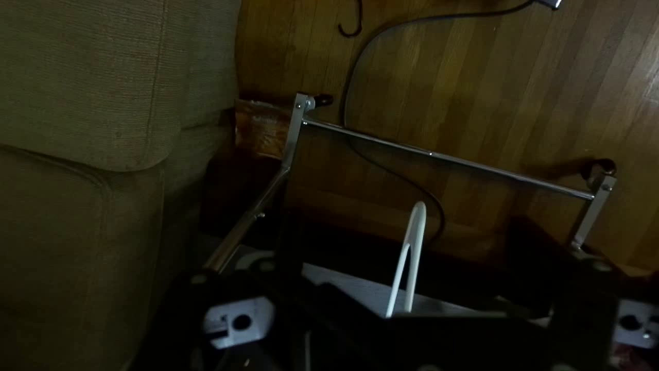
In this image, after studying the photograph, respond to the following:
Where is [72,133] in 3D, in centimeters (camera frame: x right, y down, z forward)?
(-39.0, -8.1, 56.8)

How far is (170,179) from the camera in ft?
2.555

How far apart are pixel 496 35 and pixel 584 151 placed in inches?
13.25

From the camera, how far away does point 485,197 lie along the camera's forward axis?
95.3 centimetres

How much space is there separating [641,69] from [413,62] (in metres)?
0.481

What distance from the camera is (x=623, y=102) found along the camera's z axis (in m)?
0.833

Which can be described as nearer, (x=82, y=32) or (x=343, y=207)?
(x=82, y=32)

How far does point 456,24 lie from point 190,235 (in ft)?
2.651

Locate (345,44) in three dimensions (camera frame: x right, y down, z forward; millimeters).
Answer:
(31, -344, 910)

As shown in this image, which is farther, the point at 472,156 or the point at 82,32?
the point at 472,156

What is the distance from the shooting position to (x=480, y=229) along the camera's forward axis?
0.980m

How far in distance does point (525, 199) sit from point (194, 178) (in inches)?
31.98

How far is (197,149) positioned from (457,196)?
64.3 centimetres

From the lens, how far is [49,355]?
72.5 cm

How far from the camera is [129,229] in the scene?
672 mm

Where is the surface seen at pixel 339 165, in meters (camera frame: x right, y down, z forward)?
(0.017, -0.058, 0.982)

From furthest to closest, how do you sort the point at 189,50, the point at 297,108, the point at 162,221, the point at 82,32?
1. the point at 297,108
2. the point at 162,221
3. the point at 189,50
4. the point at 82,32

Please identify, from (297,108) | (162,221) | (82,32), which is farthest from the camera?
(297,108)

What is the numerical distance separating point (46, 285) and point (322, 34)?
765mm

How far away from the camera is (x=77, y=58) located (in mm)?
529

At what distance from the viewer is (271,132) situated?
40.07 inches

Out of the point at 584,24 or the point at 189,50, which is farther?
the point at 584,24

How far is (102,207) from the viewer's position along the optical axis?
0.620 meters
